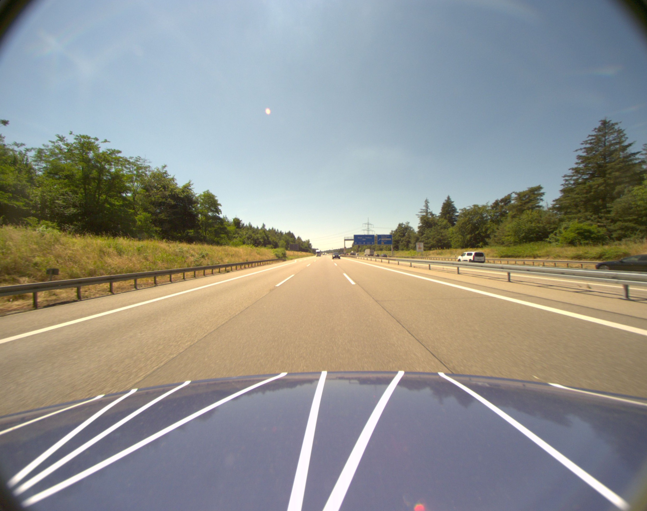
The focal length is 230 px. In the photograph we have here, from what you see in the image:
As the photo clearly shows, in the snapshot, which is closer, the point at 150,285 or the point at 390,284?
the point at 390,284

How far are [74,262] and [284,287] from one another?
10.6m

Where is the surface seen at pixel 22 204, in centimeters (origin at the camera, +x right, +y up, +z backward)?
(-2285, 403, -1719)

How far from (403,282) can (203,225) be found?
42.4m

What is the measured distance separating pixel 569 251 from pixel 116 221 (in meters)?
51.6

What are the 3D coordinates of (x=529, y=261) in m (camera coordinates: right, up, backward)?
(26.31, -0.50, -29.27)

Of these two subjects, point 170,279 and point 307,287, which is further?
point 170,279

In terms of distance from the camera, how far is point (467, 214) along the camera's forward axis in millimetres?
69915

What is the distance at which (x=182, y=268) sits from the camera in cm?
1831

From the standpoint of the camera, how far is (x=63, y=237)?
1276 cm

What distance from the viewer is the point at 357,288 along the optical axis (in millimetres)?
10554

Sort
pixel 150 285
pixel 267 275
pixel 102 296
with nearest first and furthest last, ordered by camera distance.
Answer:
pixel 102 296
pixel 150 285
pixel 267 275

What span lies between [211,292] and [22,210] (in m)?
19.5

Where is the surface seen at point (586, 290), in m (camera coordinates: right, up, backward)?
(9.49, -1.18, -8.22)

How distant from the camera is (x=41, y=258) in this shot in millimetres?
10384

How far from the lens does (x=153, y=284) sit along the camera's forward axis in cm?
1317

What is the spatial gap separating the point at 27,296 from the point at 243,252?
2951 centimetres

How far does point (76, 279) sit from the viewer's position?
34.6 ft

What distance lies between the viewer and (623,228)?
3198 cm

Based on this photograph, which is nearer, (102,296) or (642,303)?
(642,303)

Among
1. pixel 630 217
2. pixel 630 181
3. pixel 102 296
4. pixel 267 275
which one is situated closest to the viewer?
pixel 102 296

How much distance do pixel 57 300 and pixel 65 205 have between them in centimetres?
2065

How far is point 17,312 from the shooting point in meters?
7.28
